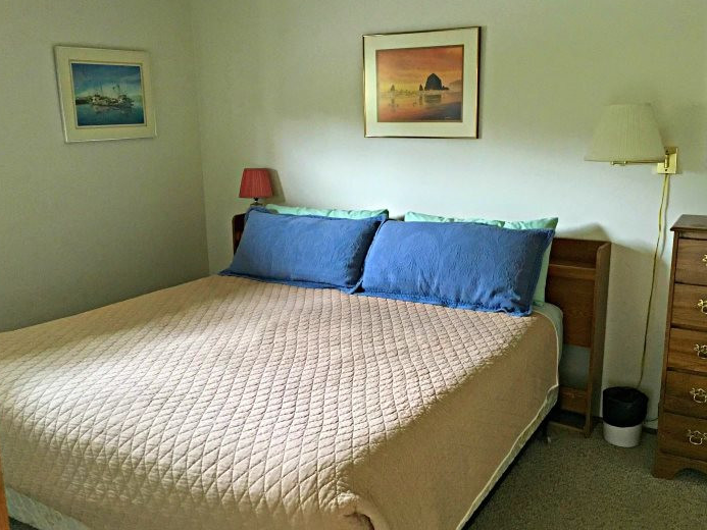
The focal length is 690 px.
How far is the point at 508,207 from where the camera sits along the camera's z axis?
337cm

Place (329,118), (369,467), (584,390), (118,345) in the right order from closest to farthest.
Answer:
(369,467) < (118,345) < (584,390) < (329,118)

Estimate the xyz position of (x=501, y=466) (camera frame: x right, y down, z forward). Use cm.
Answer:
(52, 70, 242)

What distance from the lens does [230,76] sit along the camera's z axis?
13.4 ft

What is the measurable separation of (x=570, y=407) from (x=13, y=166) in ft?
9.37

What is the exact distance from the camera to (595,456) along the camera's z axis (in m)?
2.98

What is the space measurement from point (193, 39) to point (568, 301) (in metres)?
2.66

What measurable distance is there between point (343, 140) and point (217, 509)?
2.46 metres

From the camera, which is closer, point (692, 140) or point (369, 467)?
point (369, 467)

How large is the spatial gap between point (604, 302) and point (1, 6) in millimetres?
3062

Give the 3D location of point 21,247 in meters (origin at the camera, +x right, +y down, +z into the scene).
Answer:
(-1.60, -0.09, 3.37)

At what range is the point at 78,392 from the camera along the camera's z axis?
218 centimetres

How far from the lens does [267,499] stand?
5.45 ft

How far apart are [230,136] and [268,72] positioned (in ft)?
1.51

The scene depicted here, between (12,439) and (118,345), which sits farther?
(118,345)

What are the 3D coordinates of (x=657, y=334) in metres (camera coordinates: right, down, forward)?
(1.37, 0.31, 3.10)

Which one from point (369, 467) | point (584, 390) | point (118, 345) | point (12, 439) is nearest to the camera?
point (369, 467)

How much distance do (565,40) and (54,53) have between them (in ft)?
8.00

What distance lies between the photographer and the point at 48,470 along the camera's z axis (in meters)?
2.03

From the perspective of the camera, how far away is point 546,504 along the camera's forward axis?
263 cm

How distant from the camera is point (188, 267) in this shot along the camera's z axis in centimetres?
429

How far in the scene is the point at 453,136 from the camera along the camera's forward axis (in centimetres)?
344
